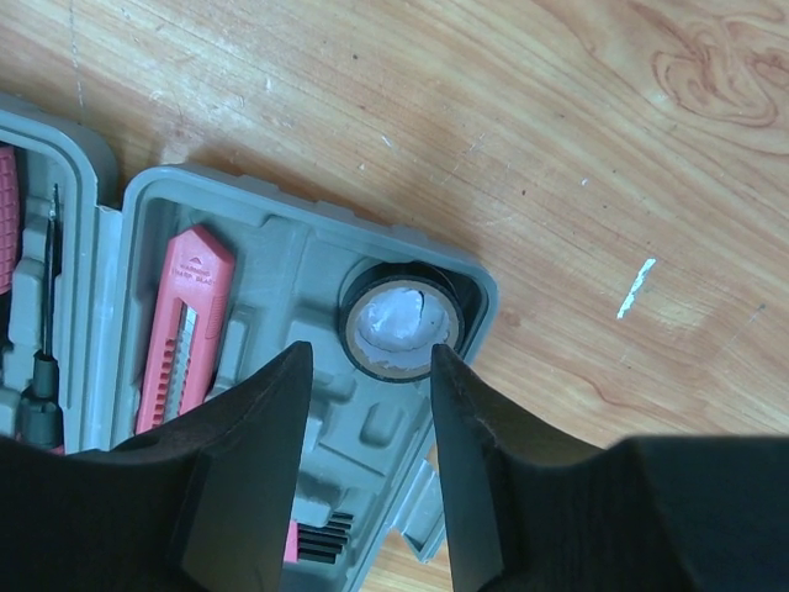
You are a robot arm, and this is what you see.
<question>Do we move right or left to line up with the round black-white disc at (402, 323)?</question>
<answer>Right</answer>
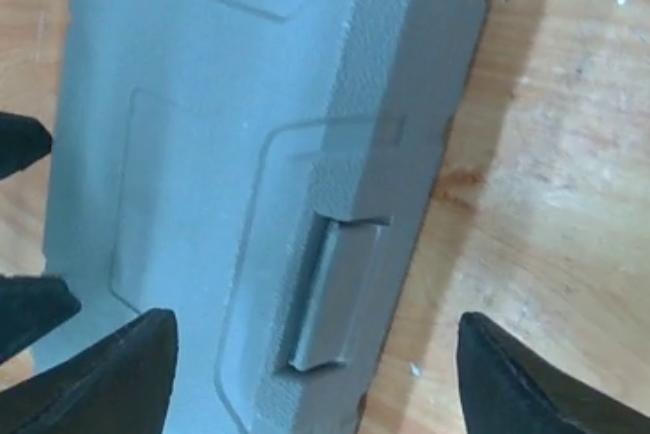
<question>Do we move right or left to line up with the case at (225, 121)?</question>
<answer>Left</answer>
